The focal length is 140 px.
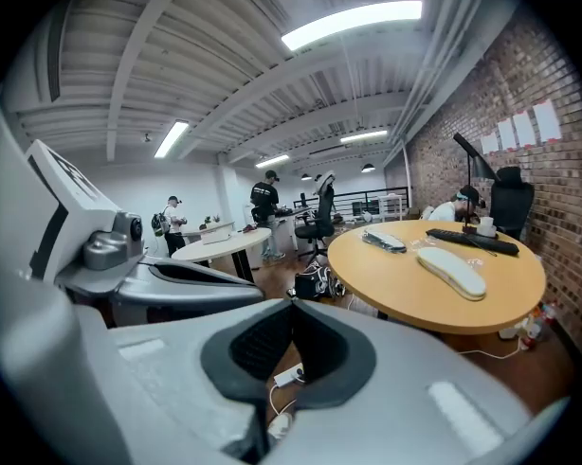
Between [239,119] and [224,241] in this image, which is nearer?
[224,241]

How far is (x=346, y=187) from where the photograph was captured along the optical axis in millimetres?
5016

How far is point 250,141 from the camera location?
3597 mm

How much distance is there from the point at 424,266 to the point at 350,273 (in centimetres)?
25.4

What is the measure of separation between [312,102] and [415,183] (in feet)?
11.900

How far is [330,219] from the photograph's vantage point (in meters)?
2.051

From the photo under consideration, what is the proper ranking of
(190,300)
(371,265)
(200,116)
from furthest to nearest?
(200,116) → (371,265) → (190,300)

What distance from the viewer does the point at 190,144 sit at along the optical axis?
2504 millimetres

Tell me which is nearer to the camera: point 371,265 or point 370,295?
point 370,295

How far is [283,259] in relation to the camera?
2564mm

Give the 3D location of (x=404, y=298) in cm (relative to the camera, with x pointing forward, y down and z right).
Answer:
(27.5, 16.3, 27.3)

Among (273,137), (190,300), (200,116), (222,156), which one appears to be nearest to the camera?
(190,300)

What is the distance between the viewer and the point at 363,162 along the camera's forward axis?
458.4cm

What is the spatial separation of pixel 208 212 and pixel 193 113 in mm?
2674

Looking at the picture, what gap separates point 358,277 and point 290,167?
5.816 metres

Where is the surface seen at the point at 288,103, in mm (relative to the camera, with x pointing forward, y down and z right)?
(2320, -2633, -58)

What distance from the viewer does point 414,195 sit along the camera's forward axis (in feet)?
11.541

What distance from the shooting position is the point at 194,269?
0.110 meters

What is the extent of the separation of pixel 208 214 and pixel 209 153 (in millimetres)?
1957

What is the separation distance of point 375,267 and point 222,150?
506.0 cm

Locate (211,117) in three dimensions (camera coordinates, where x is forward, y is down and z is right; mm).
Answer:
(2046, -2143, -1497)

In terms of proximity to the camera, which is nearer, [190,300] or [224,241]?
[190,300]

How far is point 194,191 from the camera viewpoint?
3493 millimetres
